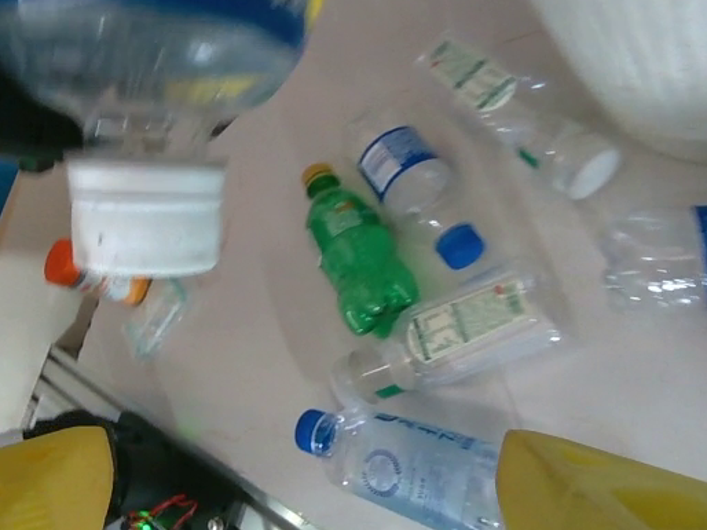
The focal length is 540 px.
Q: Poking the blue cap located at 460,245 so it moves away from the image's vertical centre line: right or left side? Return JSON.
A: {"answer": "left"}
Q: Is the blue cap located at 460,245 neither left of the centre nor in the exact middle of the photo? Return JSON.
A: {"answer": "yes"}
